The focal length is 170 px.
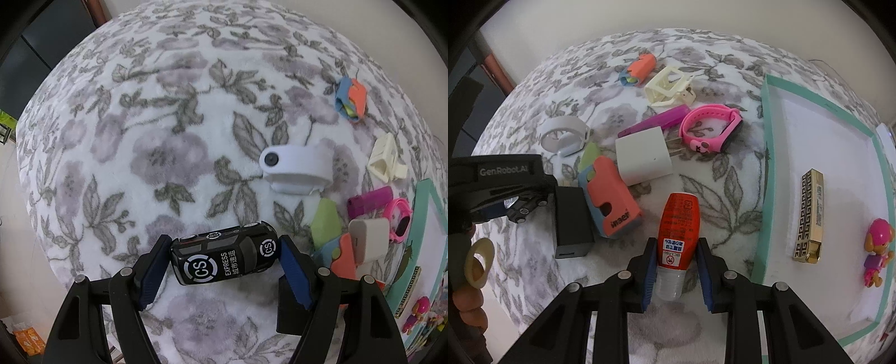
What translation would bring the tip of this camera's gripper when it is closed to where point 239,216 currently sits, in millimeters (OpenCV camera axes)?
(13, -16, 5)

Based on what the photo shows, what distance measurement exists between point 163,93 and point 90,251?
184mm

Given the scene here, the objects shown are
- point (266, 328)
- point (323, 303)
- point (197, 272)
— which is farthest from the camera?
point (266, 328)

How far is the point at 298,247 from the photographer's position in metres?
0.132

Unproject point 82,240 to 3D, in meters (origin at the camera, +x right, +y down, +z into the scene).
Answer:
(-0.148, 0.050, 0.131)

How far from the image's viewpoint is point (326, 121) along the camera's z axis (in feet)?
0.495

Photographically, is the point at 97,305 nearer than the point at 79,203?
Yes

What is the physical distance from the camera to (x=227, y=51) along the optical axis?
6.58 inches

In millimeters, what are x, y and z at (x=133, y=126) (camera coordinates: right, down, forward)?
(-92, -67, 150)

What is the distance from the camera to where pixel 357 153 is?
145 mm

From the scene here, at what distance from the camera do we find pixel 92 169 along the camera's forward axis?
0.143 metres

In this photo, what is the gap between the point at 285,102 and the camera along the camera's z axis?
6.04 inches

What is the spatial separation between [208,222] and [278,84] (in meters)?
0.165

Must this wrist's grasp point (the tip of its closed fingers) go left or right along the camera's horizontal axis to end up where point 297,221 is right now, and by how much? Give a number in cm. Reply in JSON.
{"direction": "right", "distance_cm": 6.3}

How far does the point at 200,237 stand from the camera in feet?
0.355

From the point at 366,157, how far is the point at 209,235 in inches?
7.54

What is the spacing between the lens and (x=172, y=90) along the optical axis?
0.513 feet

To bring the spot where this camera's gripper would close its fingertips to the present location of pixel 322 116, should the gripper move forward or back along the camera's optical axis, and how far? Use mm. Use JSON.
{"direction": "forward", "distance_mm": 21}

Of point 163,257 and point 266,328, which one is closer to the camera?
point 163,257

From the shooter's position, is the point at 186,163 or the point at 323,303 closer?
the point at 323,303

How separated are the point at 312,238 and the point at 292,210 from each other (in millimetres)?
32

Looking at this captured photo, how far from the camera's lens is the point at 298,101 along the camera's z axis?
0.506 feet

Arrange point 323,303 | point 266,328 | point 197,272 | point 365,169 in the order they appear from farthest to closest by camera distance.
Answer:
point 365,169 > point 266,328 > point 197,272 > point 323,303

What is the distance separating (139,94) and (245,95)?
4.70 inches

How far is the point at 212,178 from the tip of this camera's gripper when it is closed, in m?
0.048

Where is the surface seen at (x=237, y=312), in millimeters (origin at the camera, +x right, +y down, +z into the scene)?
(12, 103, 122)

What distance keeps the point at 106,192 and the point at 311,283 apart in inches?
6.92
